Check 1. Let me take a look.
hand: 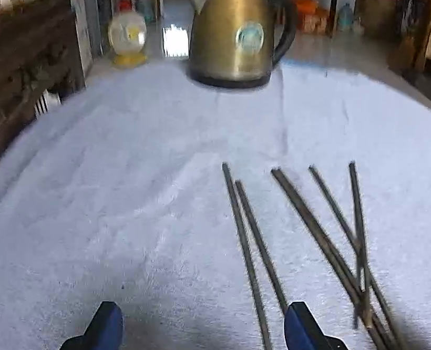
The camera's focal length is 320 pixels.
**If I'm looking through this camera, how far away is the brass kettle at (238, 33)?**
Around 51.8 centimetres.

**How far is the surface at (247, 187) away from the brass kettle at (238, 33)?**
Around 30.5 centimetres.

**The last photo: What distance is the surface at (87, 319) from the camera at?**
Around 22.4 centimetres.

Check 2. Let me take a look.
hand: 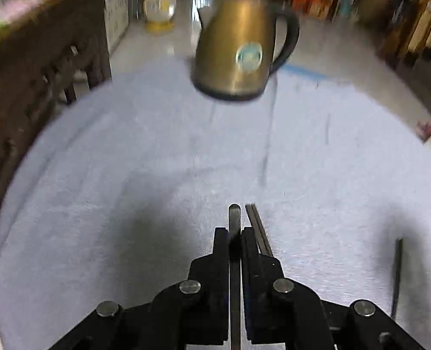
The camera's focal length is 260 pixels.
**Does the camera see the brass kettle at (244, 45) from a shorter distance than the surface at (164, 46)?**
Yes.

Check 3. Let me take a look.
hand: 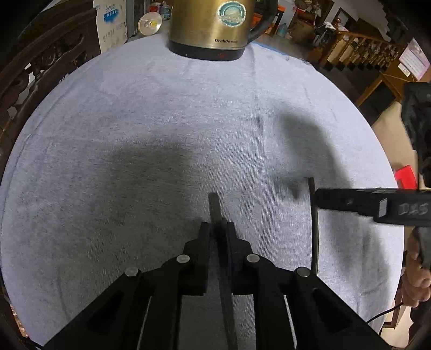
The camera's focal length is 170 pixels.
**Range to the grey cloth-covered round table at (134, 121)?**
Around 15.4 centimetres.

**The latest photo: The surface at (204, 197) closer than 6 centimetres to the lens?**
No.

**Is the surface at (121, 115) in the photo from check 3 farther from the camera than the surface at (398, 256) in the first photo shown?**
No.

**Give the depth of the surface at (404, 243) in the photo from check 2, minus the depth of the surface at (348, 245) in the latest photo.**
18.7 centimetres.

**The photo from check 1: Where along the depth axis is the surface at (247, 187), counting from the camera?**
Around 35.8 centimetres.

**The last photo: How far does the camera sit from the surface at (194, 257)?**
Around 8.2 centimetres.

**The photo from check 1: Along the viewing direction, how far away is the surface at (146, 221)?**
Around 31.2 centimetres.

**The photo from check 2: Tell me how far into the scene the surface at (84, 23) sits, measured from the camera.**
Around 52.0 centimetres.

